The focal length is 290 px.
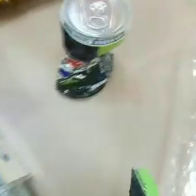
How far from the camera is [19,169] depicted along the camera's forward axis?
0.883ft

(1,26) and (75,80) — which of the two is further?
(1,26)

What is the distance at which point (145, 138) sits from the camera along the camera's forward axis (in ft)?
1.061

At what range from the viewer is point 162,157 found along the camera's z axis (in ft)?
1.052

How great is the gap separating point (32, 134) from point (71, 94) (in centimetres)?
6.1

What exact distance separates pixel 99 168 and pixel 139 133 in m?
0.061

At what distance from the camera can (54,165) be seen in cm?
30.1

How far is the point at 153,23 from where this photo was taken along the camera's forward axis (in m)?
0.365

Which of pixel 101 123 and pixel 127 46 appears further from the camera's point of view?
pixel 127 46

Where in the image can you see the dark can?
(91, 38)

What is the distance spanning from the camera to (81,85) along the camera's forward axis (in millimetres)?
303

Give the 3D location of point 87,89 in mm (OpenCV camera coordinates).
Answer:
(-11, -9, 309)

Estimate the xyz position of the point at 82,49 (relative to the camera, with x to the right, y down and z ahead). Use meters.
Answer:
(-0.011, -0.038, 0.219)

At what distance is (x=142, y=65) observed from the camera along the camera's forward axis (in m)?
0.346

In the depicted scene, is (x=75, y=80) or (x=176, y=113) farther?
(x=176, y=113)

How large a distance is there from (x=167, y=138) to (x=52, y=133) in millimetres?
133

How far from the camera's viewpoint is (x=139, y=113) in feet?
1.084

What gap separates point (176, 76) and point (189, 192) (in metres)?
0.140
